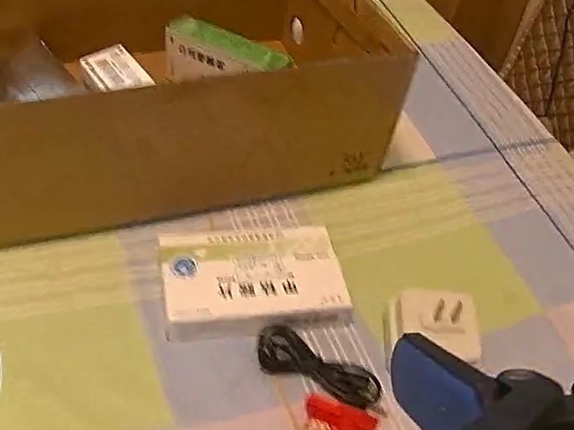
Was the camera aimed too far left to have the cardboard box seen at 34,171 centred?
no
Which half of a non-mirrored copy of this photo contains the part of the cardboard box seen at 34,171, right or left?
left
